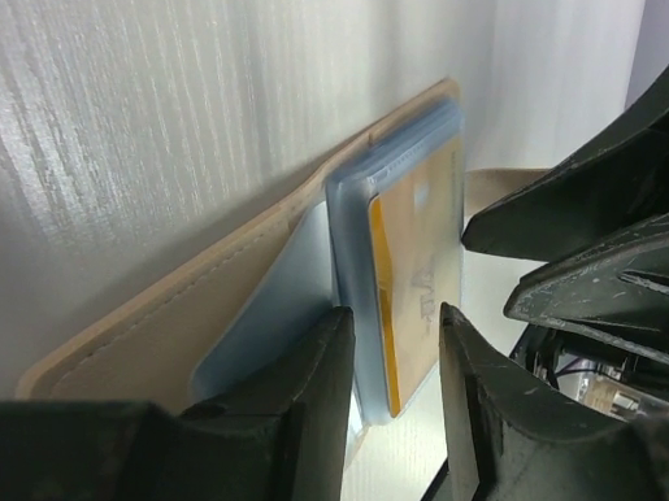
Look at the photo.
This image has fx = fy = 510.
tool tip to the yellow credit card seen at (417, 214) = 3.3 cm.
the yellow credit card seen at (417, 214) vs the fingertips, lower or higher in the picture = Higher.
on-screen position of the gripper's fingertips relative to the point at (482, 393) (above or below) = Above.
